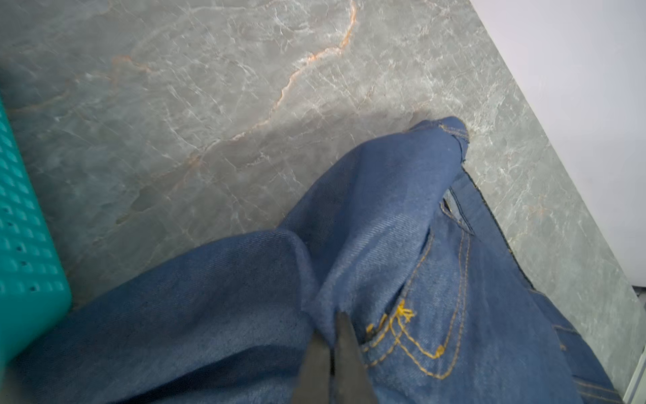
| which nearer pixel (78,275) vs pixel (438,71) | Pixel (78,275). |
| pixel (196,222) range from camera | 7.6 in. |
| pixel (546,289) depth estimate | 11.7 in. |
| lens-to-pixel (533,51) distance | 13.6 in. |
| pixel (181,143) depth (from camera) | 8.0 in. |
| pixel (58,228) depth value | 6.6 in. |
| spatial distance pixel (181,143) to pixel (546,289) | 17.9 in. |
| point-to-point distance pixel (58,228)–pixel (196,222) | 3.6 in. |
